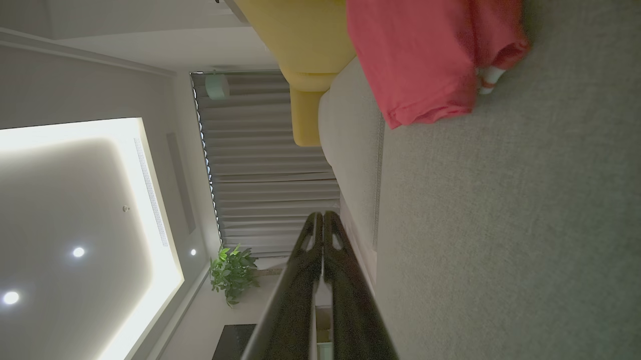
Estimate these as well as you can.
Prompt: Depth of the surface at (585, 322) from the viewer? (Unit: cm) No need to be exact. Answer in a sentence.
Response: The camera sees the surface at (585, 322) at a depth of 10cm.

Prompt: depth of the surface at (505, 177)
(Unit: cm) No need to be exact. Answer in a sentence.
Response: The distance from the camera to the surface at (505, 177) is 14cm.

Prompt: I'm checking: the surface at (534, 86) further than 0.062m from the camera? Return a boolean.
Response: true

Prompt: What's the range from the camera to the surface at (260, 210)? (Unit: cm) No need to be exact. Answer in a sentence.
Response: The depth of the surface at (260, 210) is 395cm.

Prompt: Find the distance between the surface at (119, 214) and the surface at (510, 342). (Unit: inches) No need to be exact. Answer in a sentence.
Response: The 3D distance between the surface at (119, 214) and the surface at (510, 342) comes to 129in.

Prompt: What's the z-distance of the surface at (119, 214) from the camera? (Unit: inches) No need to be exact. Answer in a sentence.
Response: Measured from the camera, the surface at (119, 214) is 100in away.

